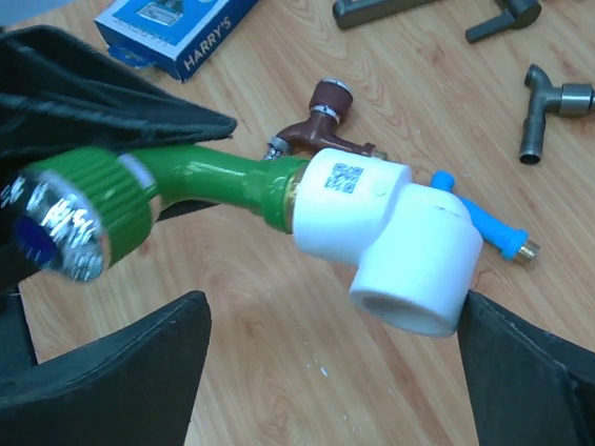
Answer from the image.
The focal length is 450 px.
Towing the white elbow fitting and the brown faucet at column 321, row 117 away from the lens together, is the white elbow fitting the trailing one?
Yes
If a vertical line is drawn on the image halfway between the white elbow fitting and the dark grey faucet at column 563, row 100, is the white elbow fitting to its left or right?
Left
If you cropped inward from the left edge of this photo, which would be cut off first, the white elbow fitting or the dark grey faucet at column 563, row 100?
The white elbow fitting
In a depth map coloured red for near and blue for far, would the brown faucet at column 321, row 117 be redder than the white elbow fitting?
No
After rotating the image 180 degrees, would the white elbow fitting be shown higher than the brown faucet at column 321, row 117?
Yes
